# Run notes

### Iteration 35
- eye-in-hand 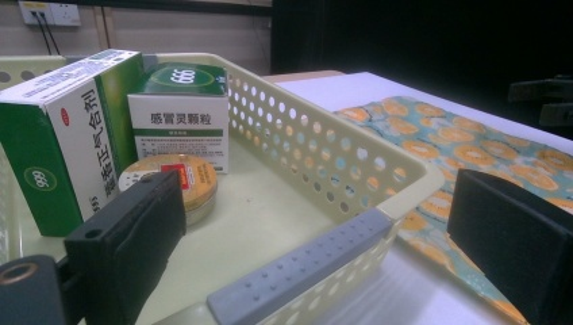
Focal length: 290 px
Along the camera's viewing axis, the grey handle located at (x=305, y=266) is 95mm out.
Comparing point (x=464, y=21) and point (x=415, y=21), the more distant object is point (x=415, y=21).
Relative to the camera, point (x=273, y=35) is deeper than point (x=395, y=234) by 1442mm.

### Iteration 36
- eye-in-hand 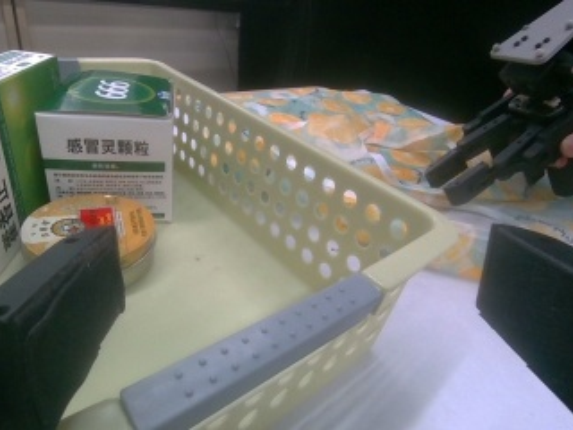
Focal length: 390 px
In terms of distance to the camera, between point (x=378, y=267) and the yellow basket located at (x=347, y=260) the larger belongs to the yellow basket located at (x=347, y=260).
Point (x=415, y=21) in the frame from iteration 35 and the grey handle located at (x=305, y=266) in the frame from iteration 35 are 946mm apart.
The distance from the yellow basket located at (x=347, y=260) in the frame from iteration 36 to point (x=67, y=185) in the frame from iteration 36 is 176mm.
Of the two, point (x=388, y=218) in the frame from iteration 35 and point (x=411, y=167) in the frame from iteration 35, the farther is point (x=411, y=167) in the frame from iteration 35.
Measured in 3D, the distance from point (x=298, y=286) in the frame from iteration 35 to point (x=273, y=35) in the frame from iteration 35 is 1702mm.
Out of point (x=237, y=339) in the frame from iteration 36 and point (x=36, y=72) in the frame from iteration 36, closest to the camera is point (x=237, y=339) in the frame from iteration 36.
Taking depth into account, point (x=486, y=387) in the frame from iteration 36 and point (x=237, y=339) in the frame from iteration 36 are 168mm apart.
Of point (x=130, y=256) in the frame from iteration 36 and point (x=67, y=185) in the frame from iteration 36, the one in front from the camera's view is point (x=130, y=256) in the frame from iteration 36.
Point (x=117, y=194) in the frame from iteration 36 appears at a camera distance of 244mm.
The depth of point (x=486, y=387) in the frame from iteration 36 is 203mm.
